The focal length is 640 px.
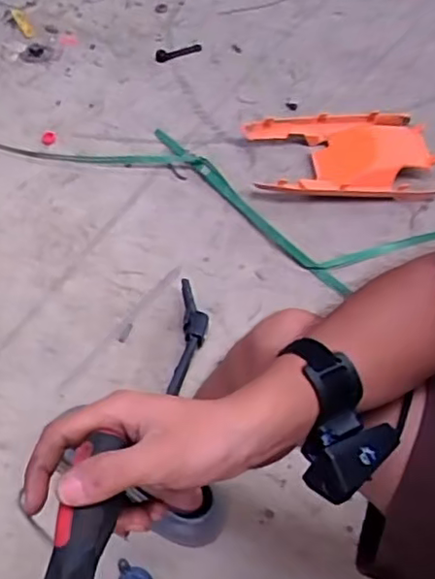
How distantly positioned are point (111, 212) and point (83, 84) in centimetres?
52.9

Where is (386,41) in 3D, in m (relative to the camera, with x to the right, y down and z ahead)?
(0.439, -0.646, 1.680)

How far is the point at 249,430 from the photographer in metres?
0.374

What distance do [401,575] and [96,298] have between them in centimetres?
72.6

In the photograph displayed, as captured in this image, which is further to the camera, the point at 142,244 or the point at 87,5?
the point at 87,5

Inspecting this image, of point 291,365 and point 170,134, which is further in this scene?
point 170,134

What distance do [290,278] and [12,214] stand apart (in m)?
0.570

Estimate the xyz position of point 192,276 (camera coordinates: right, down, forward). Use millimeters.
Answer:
(-45, -23, 1141)

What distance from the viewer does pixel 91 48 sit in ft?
5.741

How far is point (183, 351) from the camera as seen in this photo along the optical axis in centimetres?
105.5

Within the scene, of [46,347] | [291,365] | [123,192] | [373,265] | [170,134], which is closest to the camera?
[291,365]

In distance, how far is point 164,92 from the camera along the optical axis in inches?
62.70

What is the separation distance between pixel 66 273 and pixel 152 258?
16.1 centimetres

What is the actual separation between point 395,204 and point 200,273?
41.6cm

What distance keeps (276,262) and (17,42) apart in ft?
3.693

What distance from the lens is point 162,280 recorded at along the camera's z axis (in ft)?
3.722

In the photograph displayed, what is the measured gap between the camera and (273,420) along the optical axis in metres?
0.386

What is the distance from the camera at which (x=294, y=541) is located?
830 mm

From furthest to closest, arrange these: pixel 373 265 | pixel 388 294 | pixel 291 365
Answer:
pixel 373 265, pixel 388 294, pixel 291 365

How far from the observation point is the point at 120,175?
1349mm

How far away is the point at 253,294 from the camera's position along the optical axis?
1130mm

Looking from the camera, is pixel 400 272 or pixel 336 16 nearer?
pixel 400 272

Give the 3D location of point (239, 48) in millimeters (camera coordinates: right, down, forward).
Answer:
(58, -652, 1729)
